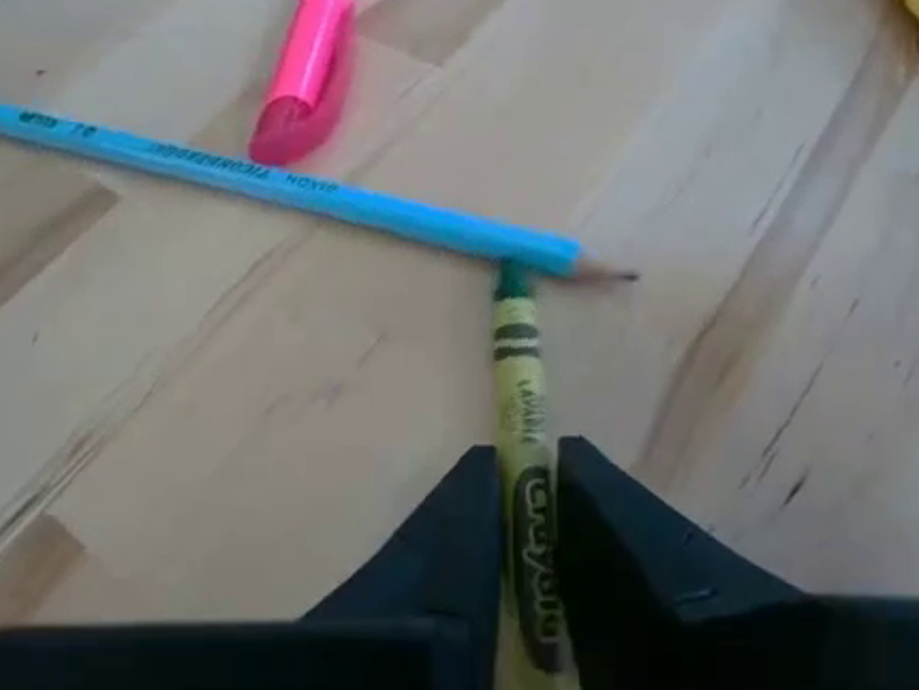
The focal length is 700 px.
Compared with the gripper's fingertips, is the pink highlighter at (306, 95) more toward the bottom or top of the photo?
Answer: top
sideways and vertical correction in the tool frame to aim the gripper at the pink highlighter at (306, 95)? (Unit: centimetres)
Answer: left: 3.8 cm, up: 5.7 cm
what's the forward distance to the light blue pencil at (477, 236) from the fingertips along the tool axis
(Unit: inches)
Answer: 0.4 in
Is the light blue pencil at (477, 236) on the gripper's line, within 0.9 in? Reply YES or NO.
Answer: NO
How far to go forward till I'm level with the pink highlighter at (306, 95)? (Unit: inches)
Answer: 1.6 in
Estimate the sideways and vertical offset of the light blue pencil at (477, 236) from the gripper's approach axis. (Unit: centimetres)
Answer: left: 0.7 cm, up: 3.6 cm
